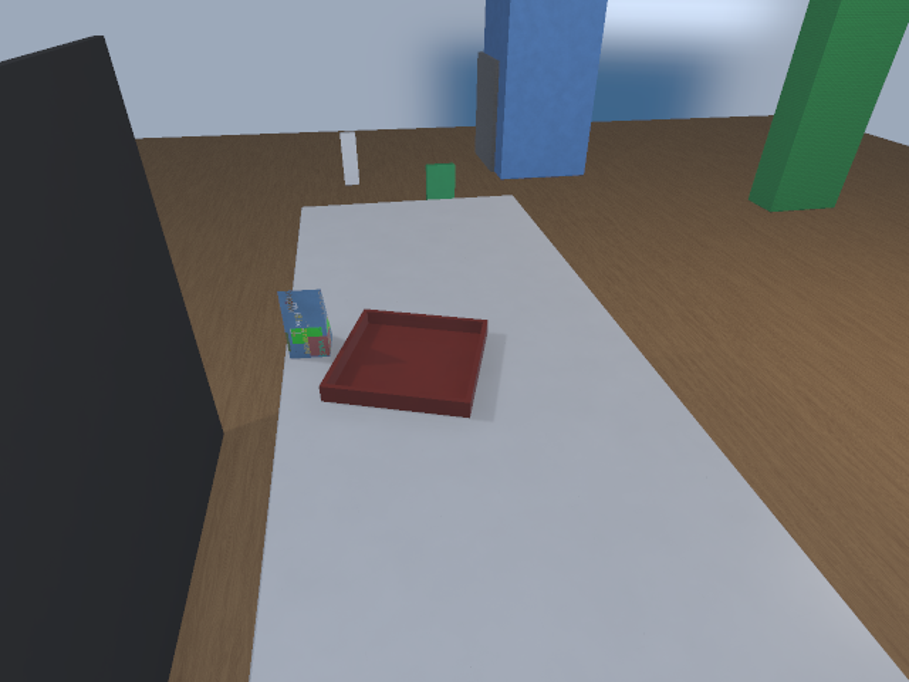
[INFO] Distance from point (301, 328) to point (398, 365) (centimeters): 14.7
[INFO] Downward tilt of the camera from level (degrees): 34
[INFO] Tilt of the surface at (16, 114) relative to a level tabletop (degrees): 90
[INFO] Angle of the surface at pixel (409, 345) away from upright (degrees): 90
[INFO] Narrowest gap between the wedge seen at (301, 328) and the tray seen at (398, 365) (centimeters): 2.3
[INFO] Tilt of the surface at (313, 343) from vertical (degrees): 0
